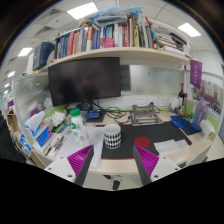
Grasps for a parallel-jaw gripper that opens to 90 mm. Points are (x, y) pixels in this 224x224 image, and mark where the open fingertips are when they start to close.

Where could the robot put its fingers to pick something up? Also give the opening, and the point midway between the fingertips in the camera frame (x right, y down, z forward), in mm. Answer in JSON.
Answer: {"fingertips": [[102, 134], [122, 132]], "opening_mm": 90, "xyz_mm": [-1, 103, 396]}

